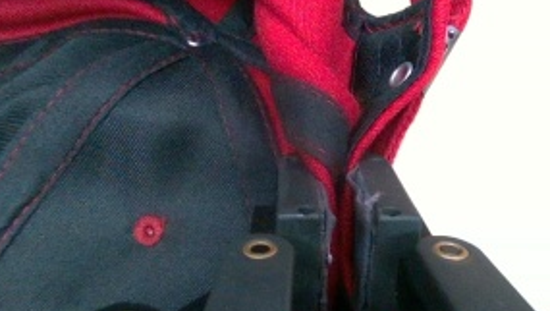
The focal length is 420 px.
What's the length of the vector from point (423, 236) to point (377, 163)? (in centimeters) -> About 2.4cm apart.
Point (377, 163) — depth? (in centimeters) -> About 9.6cm from the camera.
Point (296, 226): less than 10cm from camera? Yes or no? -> Yes.
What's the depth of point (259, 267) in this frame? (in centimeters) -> It's about 6.8cm away.
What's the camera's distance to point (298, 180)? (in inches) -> Roughly 3.6in.
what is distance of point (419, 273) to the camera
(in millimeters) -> About 67mm.
